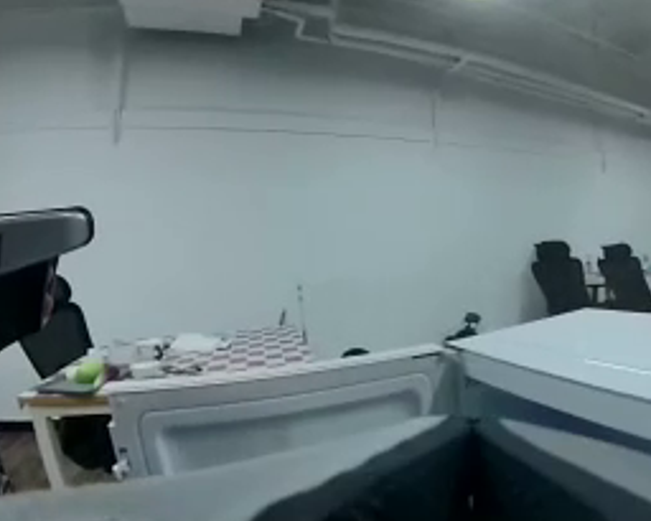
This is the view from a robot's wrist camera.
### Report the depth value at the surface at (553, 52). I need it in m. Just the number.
3.69

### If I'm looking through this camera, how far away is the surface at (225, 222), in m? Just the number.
3.20

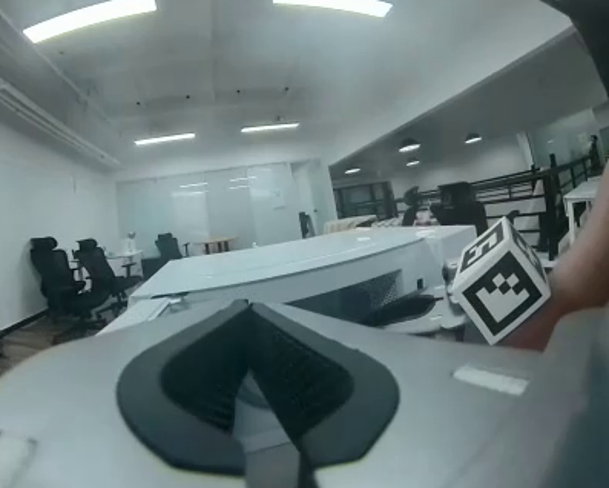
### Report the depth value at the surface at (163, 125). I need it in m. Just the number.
4.37

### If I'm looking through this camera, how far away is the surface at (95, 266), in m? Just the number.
2.51

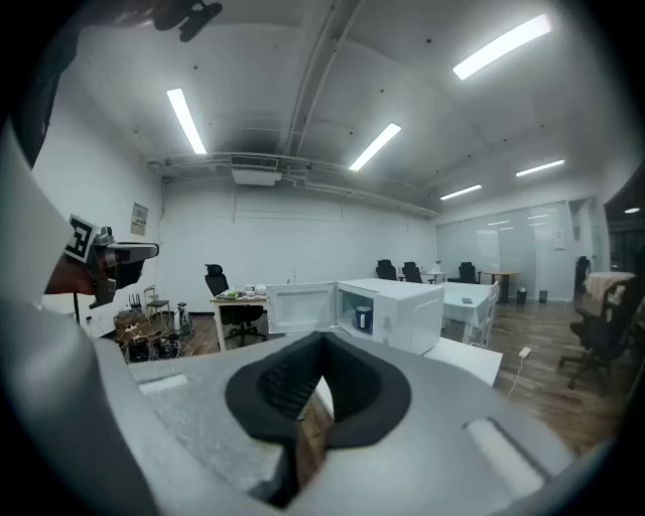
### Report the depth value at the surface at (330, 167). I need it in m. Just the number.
3.40

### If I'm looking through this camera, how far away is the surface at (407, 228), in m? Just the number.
4.90

